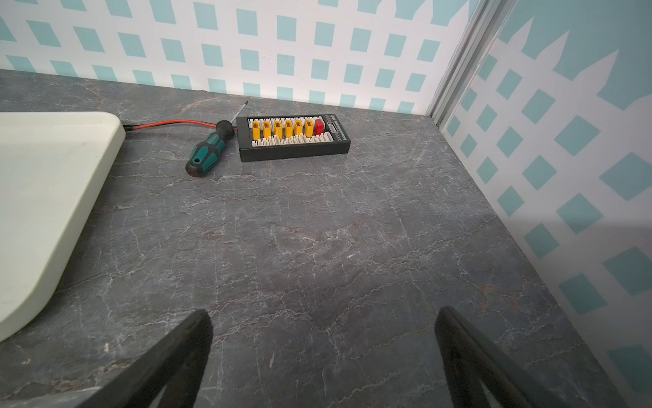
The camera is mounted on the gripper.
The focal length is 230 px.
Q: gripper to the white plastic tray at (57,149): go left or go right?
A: Left
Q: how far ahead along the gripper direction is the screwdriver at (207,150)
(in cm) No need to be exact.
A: 18 cm
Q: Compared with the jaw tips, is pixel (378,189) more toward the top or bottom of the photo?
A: Top
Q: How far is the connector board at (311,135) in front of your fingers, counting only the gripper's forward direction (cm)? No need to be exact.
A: 26 cm
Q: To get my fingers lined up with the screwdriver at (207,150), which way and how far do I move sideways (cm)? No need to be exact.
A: Left: 13 cm
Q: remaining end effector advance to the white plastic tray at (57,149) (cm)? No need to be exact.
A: 18 cm
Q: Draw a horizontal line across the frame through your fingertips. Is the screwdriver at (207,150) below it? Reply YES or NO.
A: NO
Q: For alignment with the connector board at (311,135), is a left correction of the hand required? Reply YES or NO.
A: YES
